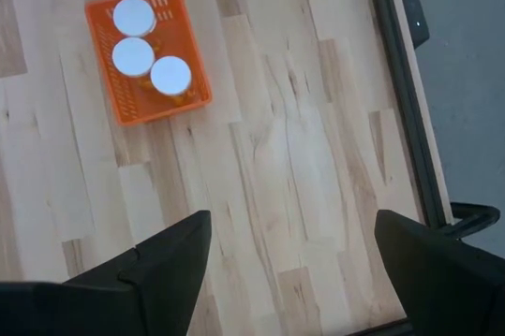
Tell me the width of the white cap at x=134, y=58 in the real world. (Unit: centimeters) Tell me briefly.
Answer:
Edge to edge, the white cap at x=134, y=58 spans 4.5 cm.
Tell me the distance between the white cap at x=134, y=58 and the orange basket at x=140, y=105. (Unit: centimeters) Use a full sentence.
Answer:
The vector from the white cap at x=134, y=58 to the orange basket at x=140, y=105 has a length of 7.7 cm.
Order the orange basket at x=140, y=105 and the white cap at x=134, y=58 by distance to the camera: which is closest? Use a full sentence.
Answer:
Of the white cap at x=134, y=58 and the orange basket at x=140, y=105, the one nearer the lens is the white cap.
